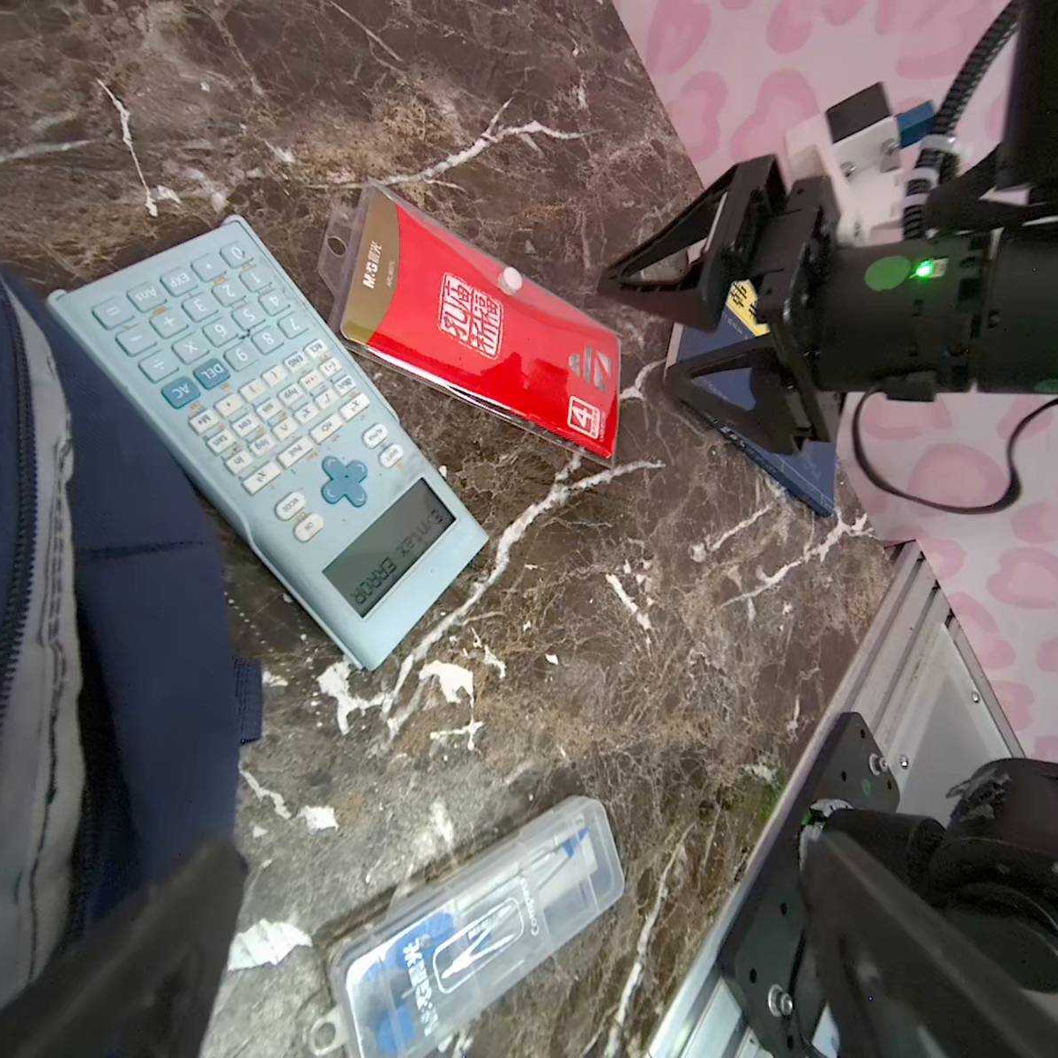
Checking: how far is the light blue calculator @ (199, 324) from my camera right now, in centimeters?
The camera is separated from the light blue calculator @ (199, 324) by 22.0 cm.
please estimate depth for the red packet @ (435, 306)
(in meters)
The distance between the lens and the red packet @ (435, 306) is 0.293 m.
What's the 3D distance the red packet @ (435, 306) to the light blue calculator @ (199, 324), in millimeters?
Between the red packet @ (435, 306) and the light blue calculator @ (199, 324), the distance is 111 mm.
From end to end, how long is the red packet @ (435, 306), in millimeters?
A ruler laid along the red packet @ (435, 306) would read about 175 mm.
